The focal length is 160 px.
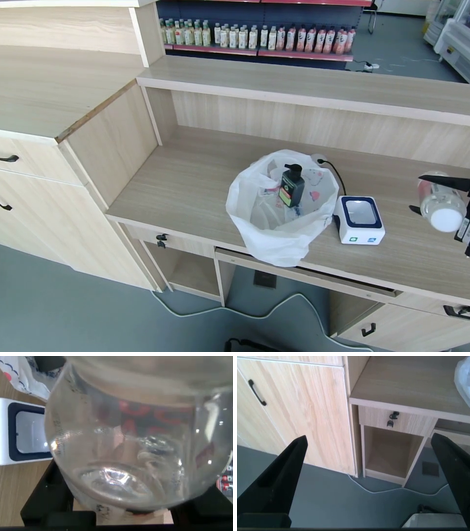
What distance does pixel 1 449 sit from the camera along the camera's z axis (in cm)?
20.3

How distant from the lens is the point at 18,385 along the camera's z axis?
234mm

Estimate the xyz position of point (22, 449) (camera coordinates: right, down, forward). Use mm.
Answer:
(-153, 9, 241)

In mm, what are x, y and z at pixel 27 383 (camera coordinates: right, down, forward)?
(-143, -96, 238)

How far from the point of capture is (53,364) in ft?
0.993

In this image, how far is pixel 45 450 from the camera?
0.277 metres

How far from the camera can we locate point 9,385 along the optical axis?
0.864ft

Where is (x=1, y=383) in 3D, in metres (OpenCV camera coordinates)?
(-0.199, -0.103, 0.251)

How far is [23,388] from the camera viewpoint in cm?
24.0

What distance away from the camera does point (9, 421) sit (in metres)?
0.214

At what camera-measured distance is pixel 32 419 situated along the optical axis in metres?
0.260

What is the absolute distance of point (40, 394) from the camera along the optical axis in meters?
0.258
